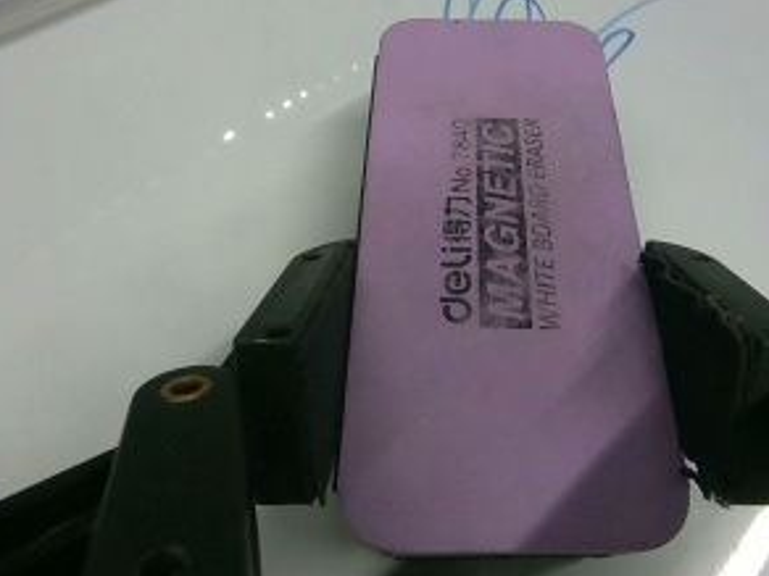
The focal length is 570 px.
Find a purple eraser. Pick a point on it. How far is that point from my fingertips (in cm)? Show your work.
Where the fingertips would meet: pixel (493, 304), depth ≈ 11.4 cm
Purple eraser: pixel (512, 456), depth ≈ 7.7 cm
Ahead = object depth − fingertip depth = 7.7 − 11.4 = -3.7 cm
Right of the fingertips ≈ 0.0 cm
Down from the fingertips ≈ 1.8 cm
Straight-line distance = √(ahead² + right² + down²) = √((-3.7)² + 0.0² + 1.8²) = 4.1 cm
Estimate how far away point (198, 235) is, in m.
0.134
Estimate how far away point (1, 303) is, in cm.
12.2
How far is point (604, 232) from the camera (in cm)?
9.3
